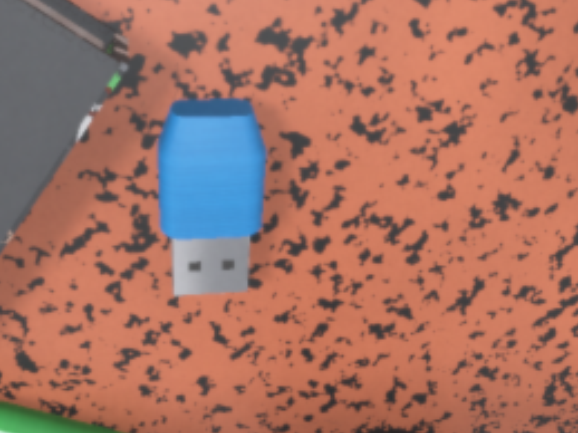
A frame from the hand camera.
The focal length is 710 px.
Question: Tell me if the spot at (253, 61) is farther away than the spot at (199, 351).
Answer: no

Question: For the log: distance between the spot at (333, 246) and the USB stick at (210, 193)? Report lengths in meters. Tell me briefly.
Answer: Somewhere around 0.029 m.

Question: depth from camera for the USB stick at (210, 193)
Report lengths in meters. Tell me briefly.
Answer: 0.101 m, roughly.

Question: What's the distance between the spot at (253, 61) and the spot at (199, 351)? Report lengths in meters. Tell me briefly.
Answer: Roughly 0.055 m in a straight line.

